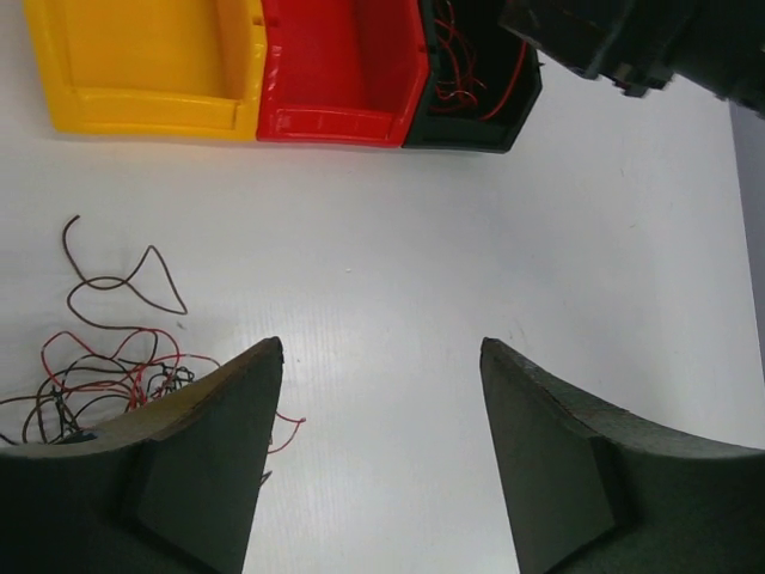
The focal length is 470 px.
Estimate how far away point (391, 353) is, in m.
0.396
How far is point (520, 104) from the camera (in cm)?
40.1
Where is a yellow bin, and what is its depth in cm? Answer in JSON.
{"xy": [128, 66], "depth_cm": 31.1}
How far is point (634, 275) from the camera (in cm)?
56.2
